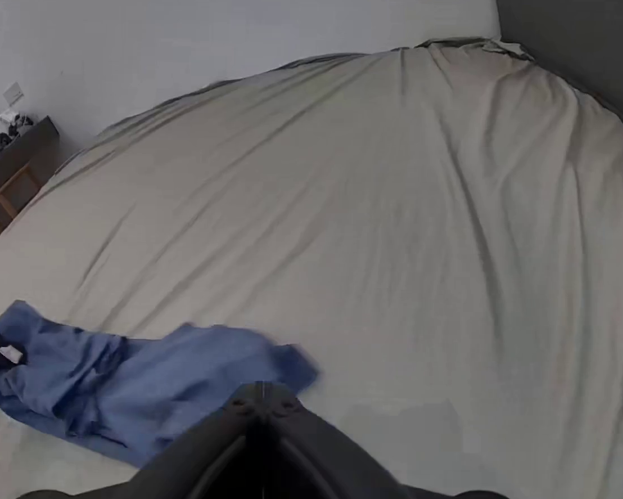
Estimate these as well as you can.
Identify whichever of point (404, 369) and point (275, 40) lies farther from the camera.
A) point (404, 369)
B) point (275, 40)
B

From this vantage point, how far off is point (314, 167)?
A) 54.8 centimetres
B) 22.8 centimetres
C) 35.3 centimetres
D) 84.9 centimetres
A

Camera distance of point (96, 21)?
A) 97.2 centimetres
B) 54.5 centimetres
A

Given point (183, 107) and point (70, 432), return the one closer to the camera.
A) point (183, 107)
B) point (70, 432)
B

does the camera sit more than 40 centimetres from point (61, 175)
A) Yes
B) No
A

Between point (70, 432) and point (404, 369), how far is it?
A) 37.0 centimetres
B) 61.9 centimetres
A

